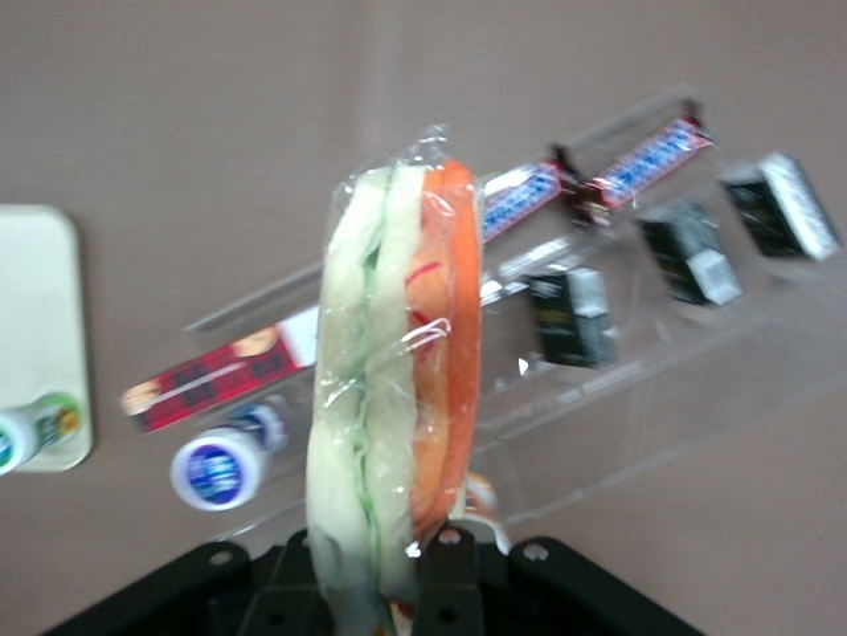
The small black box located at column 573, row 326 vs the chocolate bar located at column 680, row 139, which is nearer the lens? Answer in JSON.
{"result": "small black box"}
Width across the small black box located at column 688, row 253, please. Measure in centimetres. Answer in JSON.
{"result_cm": 4}
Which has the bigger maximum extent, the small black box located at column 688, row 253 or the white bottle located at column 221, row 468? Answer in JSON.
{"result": "white bottle"}
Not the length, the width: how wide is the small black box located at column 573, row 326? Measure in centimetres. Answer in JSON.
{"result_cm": 5}
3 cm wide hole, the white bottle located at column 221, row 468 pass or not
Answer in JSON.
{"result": false}
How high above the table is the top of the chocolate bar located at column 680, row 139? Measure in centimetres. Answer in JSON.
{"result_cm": 4}
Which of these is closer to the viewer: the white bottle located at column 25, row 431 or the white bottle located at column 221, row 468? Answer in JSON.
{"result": "white bottle located at column 221, row 468"}
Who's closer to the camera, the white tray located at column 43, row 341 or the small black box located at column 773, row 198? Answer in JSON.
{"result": "small black box"}
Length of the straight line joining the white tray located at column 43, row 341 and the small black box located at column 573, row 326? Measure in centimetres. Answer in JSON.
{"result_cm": 52}
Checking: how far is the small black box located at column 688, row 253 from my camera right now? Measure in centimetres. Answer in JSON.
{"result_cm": 36}
